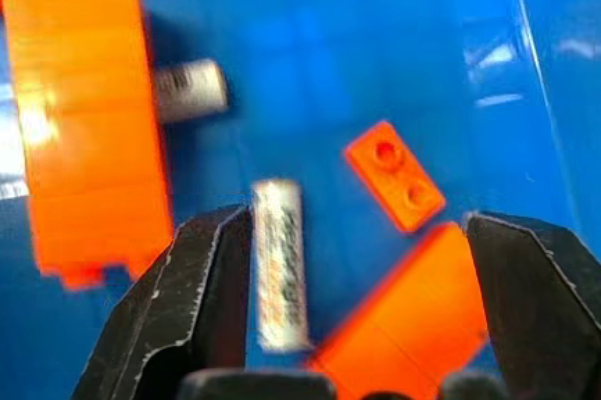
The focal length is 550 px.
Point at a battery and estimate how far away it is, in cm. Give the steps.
Pixel: (281, 263)
Edges: (275, 179), (284, 352)
Size in the image = sqrt((284 - 275)^2 + (352 - 179)^2) = 173 px
Real size: about 4.6 cm
Distance = focal length * real size / size in the image = 550 * 4.6 / 173 = 14.6 cm
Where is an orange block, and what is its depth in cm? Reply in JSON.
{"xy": [410, 314], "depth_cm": 14.4}
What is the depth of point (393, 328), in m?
0.143
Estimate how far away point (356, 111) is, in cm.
16.6
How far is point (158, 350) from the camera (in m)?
0.062
